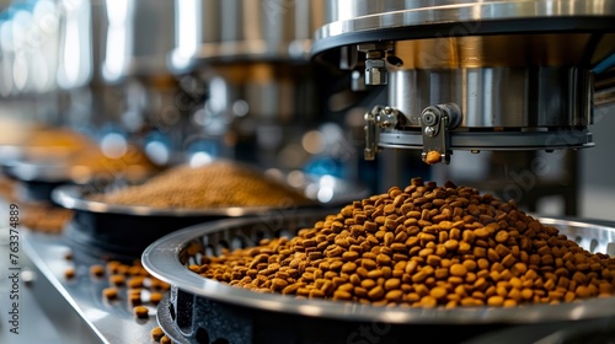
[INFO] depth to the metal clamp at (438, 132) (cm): 74.1
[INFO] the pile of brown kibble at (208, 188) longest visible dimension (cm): 25.9
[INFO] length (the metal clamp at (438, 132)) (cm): 4.4
